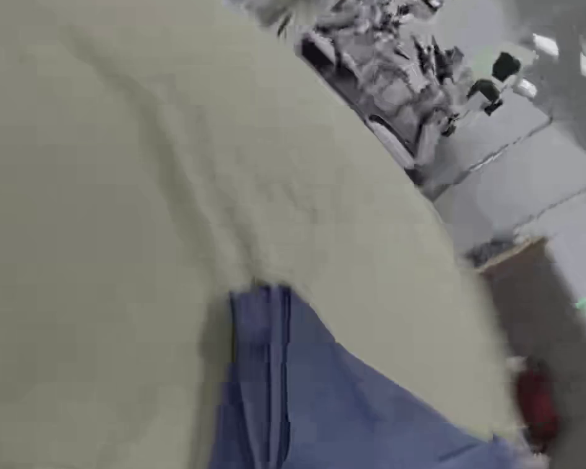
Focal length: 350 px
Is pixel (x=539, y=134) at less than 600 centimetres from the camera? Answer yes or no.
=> yes
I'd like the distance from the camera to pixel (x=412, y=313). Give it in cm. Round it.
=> approximately 48 centimetres
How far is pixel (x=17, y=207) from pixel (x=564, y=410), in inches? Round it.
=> approximately 54 inches
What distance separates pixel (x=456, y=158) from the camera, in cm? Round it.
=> approximately 362 centimetres
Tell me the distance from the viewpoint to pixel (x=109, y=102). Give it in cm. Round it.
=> approximately 24 centimetres
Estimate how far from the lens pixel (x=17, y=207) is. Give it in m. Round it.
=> approximately 0.15 metres
